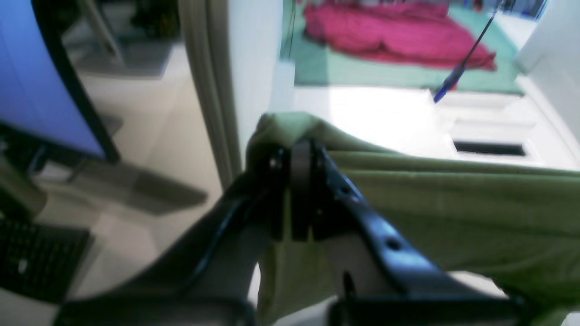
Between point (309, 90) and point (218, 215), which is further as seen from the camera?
point (309, 90)

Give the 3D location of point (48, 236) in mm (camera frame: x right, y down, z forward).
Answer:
(-490, 141, 480)

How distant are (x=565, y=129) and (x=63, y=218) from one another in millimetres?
1308

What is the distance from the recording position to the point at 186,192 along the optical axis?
0.56m

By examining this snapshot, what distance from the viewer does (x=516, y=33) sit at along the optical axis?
101.2cm

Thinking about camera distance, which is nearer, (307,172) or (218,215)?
(218,215)

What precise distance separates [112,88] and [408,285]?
992 millimetres

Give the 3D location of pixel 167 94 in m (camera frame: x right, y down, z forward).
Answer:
(-0.396, -0.222, 0.766)

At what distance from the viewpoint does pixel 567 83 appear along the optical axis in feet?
2.36

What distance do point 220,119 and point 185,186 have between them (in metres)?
0.42

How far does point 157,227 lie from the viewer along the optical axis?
1.676 feet

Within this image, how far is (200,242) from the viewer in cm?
6.1

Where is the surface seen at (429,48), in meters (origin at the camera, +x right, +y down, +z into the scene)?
(0.494, -0.432, 0.898)

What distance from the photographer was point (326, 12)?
1.05 m

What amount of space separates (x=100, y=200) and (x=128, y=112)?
292 mm

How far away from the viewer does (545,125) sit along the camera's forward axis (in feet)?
2.31

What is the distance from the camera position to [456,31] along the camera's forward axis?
966 millimetres

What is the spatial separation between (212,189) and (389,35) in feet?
2.87

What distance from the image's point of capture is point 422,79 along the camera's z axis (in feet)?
2.69

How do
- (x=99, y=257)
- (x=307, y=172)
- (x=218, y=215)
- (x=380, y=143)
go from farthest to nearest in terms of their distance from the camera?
(x=380, y=143) > (x=99, y=257) > (x=307, y=172) > (x=218, y=215)

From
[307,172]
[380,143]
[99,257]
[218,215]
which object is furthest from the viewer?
[380,143]

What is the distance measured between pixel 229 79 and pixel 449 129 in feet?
2.32
